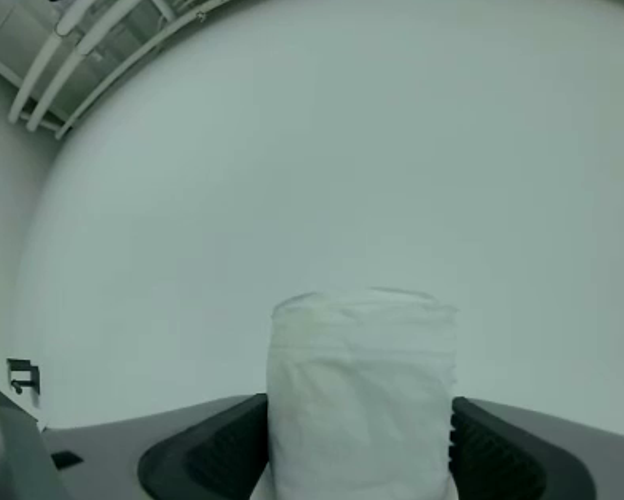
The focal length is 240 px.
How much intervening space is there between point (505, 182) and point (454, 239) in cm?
10.3

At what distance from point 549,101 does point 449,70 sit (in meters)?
0.166

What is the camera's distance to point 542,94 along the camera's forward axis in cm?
24.0

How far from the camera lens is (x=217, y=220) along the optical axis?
0.281m

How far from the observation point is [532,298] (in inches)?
6.71

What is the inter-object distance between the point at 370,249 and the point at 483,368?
0.522 ft

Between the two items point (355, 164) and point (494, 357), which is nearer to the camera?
point (494, 357)

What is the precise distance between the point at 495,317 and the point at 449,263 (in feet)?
0.231

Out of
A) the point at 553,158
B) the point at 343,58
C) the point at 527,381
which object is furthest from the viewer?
the point at 343,58

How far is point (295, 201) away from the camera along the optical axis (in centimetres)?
26.3

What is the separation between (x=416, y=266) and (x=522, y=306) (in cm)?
11.6

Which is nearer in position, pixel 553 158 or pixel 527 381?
pixel 527 381

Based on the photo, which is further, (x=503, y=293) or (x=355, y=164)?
(x=355, y=164)

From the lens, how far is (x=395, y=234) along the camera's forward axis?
0.227 metres

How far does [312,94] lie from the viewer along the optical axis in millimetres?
312

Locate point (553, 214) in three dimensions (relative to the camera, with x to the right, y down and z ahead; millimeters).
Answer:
(263, -50, 187)

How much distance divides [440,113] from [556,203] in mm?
179

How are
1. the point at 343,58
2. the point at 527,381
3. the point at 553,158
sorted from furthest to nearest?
the point at 343,58
the point at 553,158
the point at 527,381

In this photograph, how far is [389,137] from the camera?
263 millimetres

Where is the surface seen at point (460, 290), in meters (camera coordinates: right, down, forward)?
(0.141, 0.037, 0.199)

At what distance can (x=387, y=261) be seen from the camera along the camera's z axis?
0.221m

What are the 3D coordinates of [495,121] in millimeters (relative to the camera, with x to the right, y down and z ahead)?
(229, -177, 242)

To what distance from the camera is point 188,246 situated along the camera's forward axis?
11.10 inches
